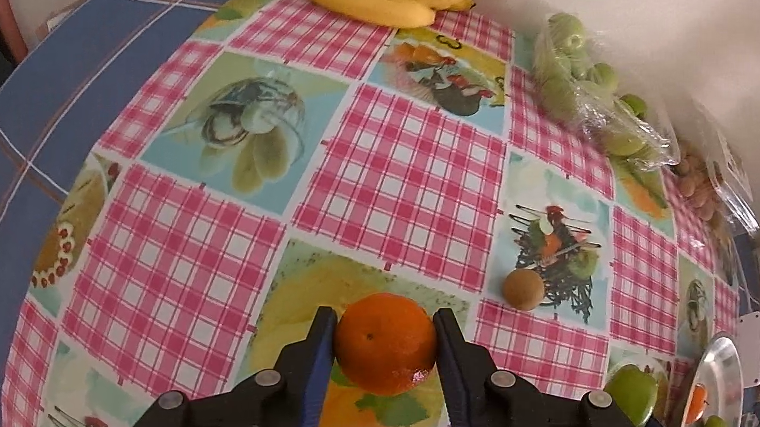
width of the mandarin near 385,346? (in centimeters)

Close to 3.3 cm.

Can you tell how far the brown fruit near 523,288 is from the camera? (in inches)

Looks like 7.1 in.

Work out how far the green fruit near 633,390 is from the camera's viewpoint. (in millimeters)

Approximately 119 mm.

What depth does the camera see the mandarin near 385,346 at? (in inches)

That's 3.8 in.

